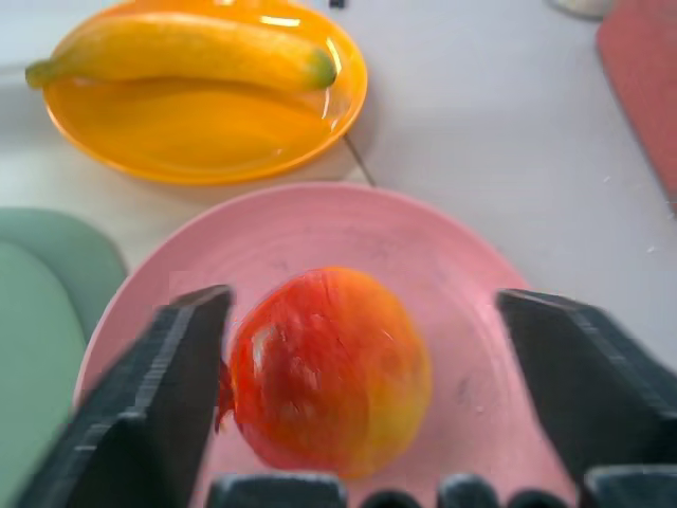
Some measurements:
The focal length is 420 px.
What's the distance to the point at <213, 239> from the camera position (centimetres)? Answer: 20.7 centimetres.
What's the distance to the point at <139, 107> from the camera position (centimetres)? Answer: 26.6 centimetres.
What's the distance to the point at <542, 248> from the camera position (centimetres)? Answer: 25.4 centimetres.
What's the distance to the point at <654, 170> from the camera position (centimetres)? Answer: 30.3 centimetres.
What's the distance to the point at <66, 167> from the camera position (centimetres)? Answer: 24.0 centimetres.
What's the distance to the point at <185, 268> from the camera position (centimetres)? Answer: 19.9 centimetres.
